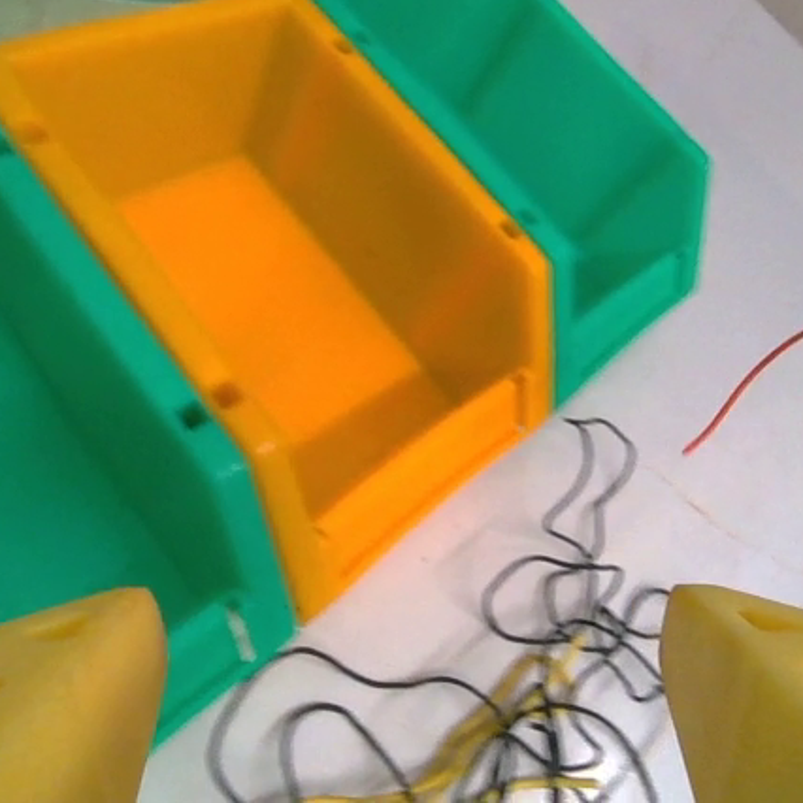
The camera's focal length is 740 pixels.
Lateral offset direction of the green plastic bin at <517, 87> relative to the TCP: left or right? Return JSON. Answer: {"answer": "right"}
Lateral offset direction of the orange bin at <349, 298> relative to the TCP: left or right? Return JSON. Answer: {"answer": "left"}
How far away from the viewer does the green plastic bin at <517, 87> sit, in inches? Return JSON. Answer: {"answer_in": 13.7}
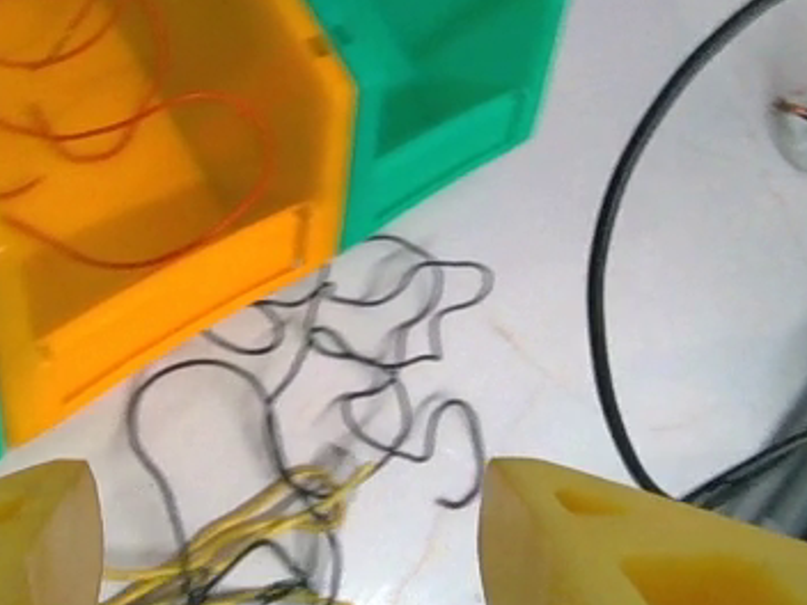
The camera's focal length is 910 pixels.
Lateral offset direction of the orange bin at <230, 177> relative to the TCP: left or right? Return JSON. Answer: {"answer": "left"}
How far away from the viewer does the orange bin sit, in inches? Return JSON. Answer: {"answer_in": 12.1}
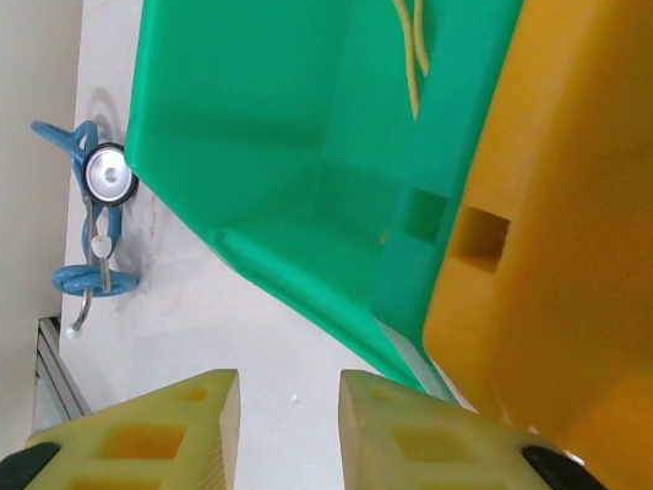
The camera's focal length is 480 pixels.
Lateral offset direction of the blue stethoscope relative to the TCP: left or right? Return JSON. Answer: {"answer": "left"}
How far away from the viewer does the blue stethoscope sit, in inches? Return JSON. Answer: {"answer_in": 13.7}
